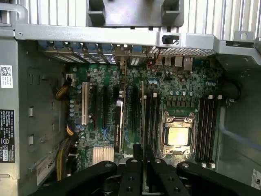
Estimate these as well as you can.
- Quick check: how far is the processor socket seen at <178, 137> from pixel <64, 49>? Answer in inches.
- 10.7 in
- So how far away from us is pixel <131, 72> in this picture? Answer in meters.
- 0.333 m
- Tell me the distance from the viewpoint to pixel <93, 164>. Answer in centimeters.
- 34.3 cm
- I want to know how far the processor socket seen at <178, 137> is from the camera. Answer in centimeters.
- 34.1 cm
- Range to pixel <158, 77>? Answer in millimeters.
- 335 mm
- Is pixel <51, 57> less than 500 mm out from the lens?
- yes
